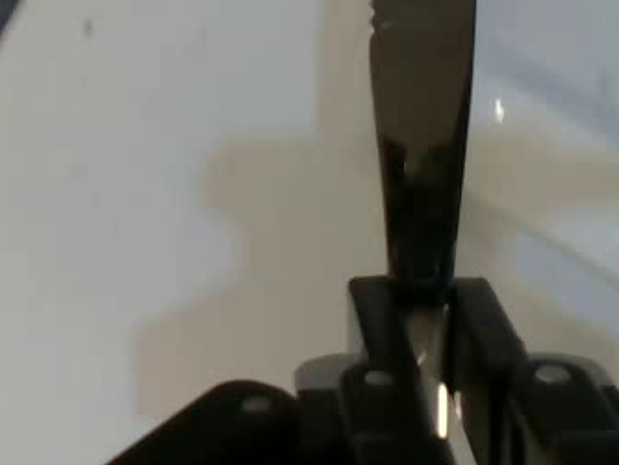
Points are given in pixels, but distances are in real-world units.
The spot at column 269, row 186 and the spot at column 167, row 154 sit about 3.5 centimeters from each other.
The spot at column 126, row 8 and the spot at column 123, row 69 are 2.0 centimeters apart.
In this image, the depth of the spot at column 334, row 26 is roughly 33.3 centimeters.
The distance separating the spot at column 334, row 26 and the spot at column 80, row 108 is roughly 8.7 centimeters.
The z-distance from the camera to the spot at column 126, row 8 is 34.9 centimeters.
